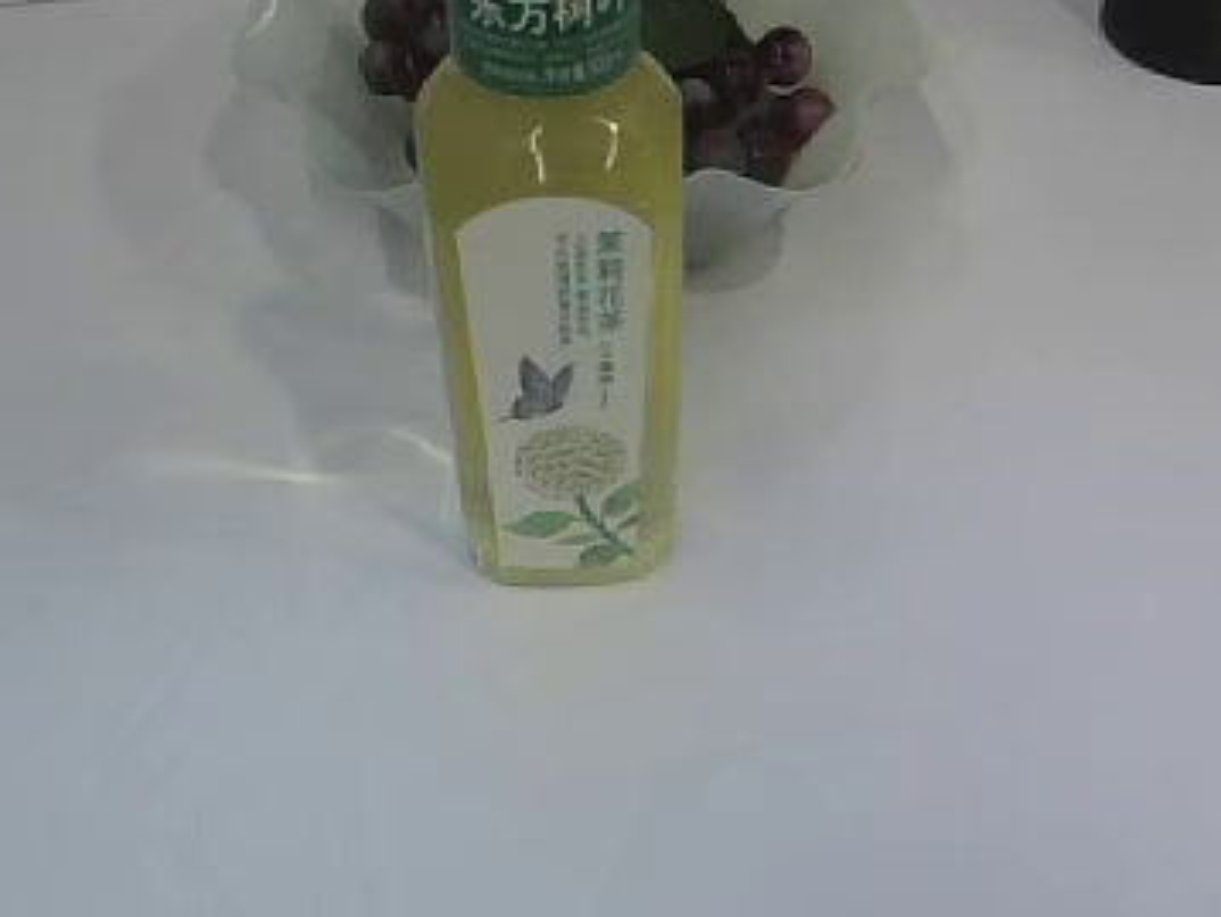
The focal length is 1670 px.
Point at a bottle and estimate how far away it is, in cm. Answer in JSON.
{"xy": [554, 124], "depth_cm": 36.2}
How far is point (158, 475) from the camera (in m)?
0.498
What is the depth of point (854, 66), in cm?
57.6
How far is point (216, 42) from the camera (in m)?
0.645
